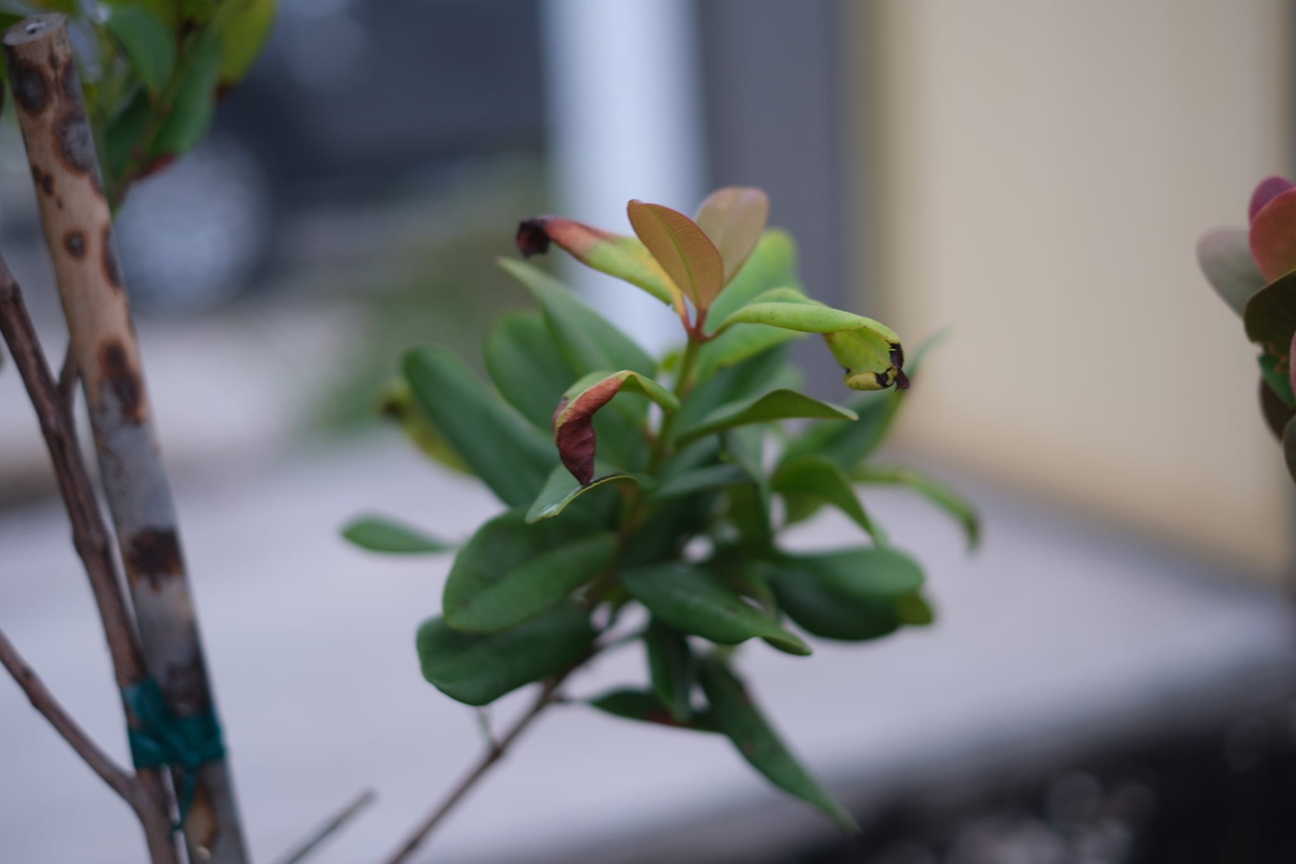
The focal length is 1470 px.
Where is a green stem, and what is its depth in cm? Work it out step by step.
Position in the image: (671, 414)
Endpoints: (651, 473), (696, 338)
Size in the image = √((696 - 651)² + (473 - 338)²) = 142 px
Real size ≈ 4.0 cm
Depth = focal length · real size / size in the image = 1470 · 4.0 / 142 = 41.4 cm
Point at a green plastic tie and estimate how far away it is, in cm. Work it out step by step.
Position in the image: (171, 738)
Endpoints: (135, 684), (197, 787)
Size in the image = √((197 - 135)² + (787 - 684)²) = 120 px
Real size ≈ 3.5 cm
Depth = focal length · real size / size in the image = 1470 · 3.5 / 120 = 42.9 cm
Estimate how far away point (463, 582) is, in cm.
39.2
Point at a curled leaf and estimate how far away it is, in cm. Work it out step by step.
Position in the image: (599, 253)
Endpoints: (521, 223), (678, 288)
Size in the image = √((678 - 521)² + (288 - 223)²) = 170 px
Real size ≈ 4.6 cm
Depth = focal length · real size / size in the image = 1470 · 4.6 / 170 = 39.8 cm
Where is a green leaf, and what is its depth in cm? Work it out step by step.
Position in the image: (839, 335)
Endpoints: (753, 300), (907, 382)
Size in the image = √((907 - 753)² + (382 - 300)²) = 174 px
Real size ≈ 4.2 cm
Depth = focal length · real size / size in the image = 1470 · 4.2 / 174 = 35.5 cm
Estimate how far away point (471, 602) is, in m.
0.39
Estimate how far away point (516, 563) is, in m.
0.41
